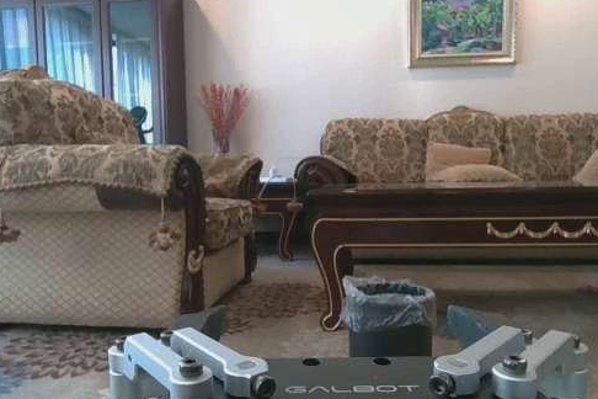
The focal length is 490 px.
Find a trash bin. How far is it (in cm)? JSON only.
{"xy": [389, 314], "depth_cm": 117.5}
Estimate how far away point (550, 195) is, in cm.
163.3
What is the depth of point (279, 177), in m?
3.14
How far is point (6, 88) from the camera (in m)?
1.72
